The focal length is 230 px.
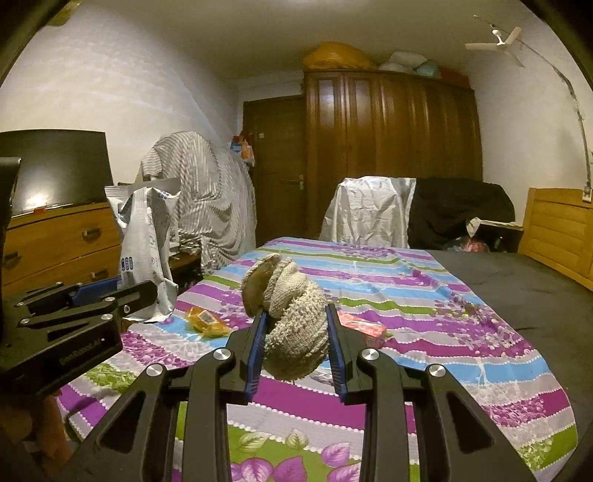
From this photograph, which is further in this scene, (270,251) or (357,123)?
(357,123)

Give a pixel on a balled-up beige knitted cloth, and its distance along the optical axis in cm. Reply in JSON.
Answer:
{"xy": [293, 314], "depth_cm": 10.4}

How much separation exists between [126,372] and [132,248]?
0.25m

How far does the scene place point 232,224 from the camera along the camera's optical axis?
6.097ft

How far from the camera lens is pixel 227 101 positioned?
2.28 metres

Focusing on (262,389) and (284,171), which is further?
(284,171)

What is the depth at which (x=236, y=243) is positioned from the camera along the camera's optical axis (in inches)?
72.82

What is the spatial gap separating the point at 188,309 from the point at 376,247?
3.347ft

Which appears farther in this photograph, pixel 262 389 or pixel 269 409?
pixel 262 389

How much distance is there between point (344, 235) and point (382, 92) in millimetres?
1573

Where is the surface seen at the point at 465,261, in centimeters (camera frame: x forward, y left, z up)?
(98.0, -90.7, -4.0)

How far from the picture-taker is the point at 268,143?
2.61 meters

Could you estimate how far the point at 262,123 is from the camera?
8.441ft

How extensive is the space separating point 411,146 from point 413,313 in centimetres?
192.9

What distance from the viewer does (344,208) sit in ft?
5.37

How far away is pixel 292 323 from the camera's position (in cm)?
10.1

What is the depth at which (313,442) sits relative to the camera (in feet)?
0.65

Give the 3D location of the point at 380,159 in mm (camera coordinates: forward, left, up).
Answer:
(1918, -785, 892)
